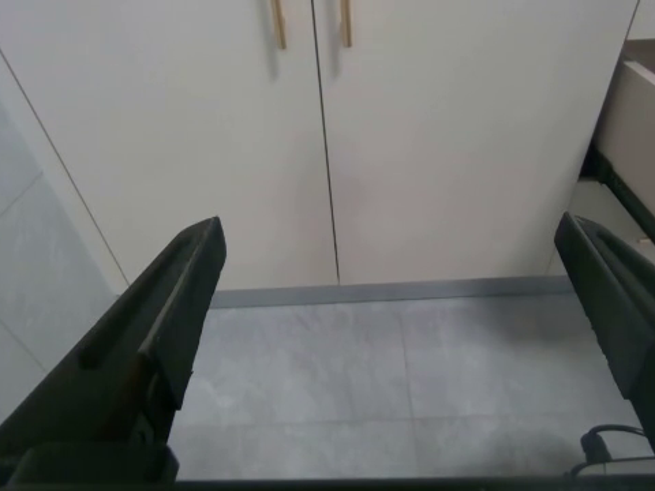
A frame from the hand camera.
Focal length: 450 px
**Question:** Taking pixel x=112, y=40 as the reference, how far behind it is pixel x=38, y=237 in depth (cm)?
**Answer:** about 11.5 cm

**Question:** Taking pixel x=576, y=153 as the reference, how far behind it is pixel x=341, y=248 in depth (cm)?
**Answer:** about 14.8 cm

**Question:** Taking pixel x=206, y=62 as the reference, how far behind it is pixel x=62, y=311 in depth (cm)?
**Answer:** about 14.2 cm

**Question:** i need the depth for pixel x=109, y=247
[cm]
**Answer:** about 80.9 cm

